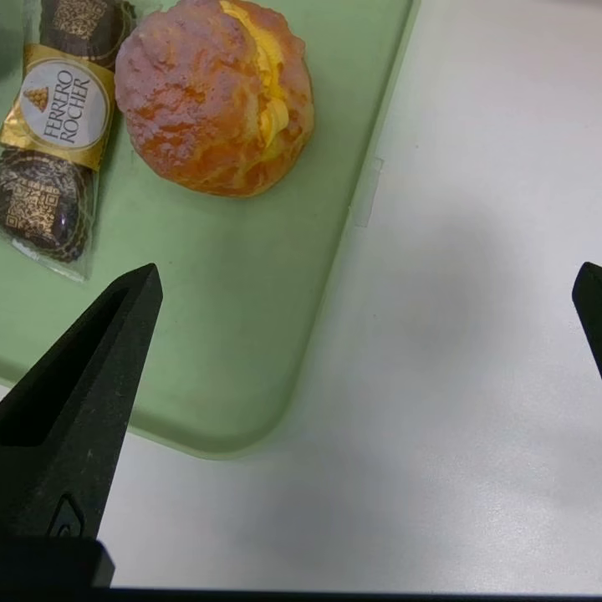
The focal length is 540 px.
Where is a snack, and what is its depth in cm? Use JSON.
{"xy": [52, 142], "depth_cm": 21.8}
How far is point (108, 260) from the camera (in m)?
0.245
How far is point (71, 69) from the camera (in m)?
0.220
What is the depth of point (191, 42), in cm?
18.5
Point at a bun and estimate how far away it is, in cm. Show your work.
Location: (214, 95)
Opposite edges: (116, 99), (312, 99)
Size in the image = 312 − 116 = 196 px
Actual size ≈ 7.3 cm
Depth = focal length × actual size / size in the image = 540 × 7.3 / 196 = 20.1 cm
